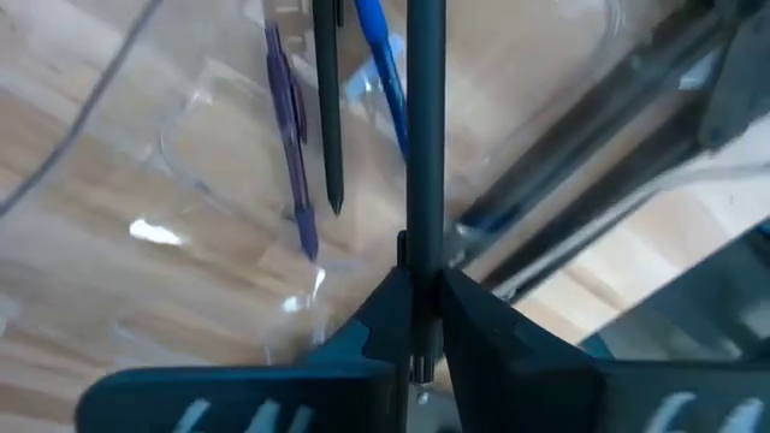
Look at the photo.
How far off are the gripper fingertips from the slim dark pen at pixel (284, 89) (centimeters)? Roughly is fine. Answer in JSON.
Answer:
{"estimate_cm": 14}
